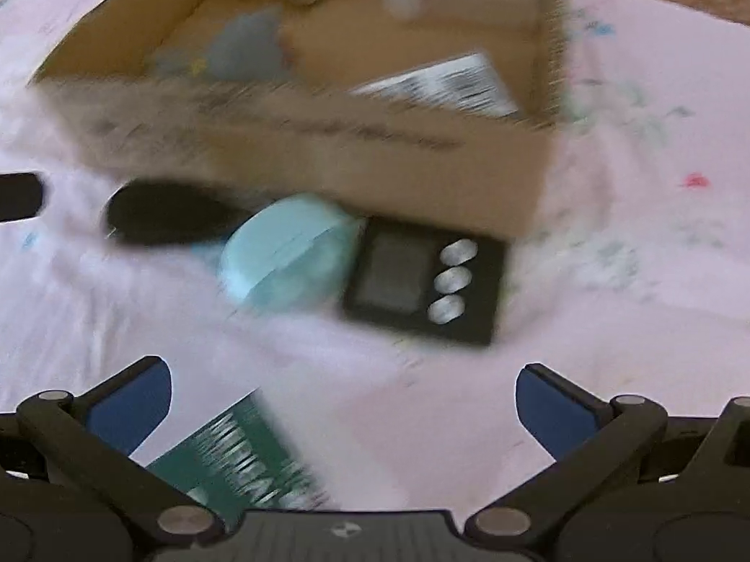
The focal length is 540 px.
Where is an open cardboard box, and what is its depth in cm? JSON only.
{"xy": [334, 150], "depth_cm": 21.6}
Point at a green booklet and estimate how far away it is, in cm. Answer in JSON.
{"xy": [247, 460], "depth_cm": 16.3}
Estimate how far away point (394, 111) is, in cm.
18.8
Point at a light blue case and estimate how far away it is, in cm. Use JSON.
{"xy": [290, 262], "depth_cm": 22.4}
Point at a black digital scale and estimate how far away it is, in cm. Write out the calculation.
Pixel: (428, 280)
Endpoints: (349, 266), (500, 295)
Span in the image = √((500 - 349)² + (295 - 266)²) = 154 px
True span ≈ 6.7 cm
Distance from the camera = focal length · true span / span in the image = 540 · 6.7 / 154 = 23.5 cm
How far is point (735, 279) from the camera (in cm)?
21.5
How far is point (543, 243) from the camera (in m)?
0.238
